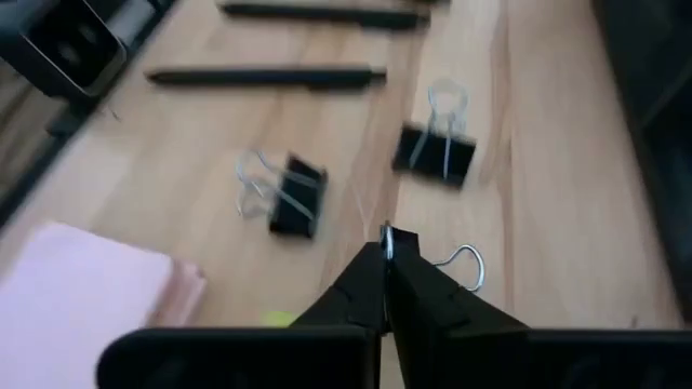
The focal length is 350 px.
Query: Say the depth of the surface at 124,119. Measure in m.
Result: Looks like 0.193 m.
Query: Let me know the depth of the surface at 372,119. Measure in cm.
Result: The surface at 372,119 sits about 17.6 cm away.
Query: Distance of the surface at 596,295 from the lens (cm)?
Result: It's 12.4 cm away.
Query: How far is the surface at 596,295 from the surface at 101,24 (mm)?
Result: Straight line: 272 mm.
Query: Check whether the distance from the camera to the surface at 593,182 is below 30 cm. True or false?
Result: True
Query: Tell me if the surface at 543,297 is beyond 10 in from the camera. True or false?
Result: False
